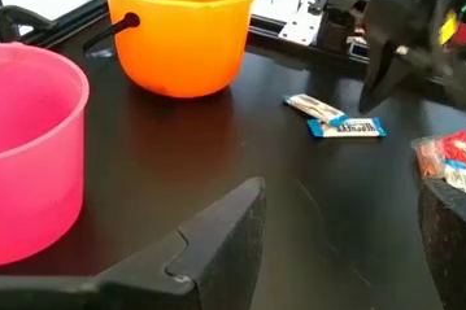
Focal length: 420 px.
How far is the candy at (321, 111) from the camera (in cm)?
54.6
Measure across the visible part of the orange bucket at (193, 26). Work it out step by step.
Actual size: about 14.7 cm
Endpoints: (109, 8), (245, 38)
Size in the image = sqrt((245 - 109)^2 + (38 - 8)^2) = 139 px
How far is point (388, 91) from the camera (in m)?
0.416
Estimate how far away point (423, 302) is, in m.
0.346
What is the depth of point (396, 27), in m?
0.353
